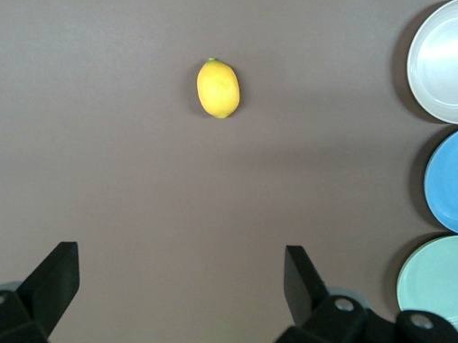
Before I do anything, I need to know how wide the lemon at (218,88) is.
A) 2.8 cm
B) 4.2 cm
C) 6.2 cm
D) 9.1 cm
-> C
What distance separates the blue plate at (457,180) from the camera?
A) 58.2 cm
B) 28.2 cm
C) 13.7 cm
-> A
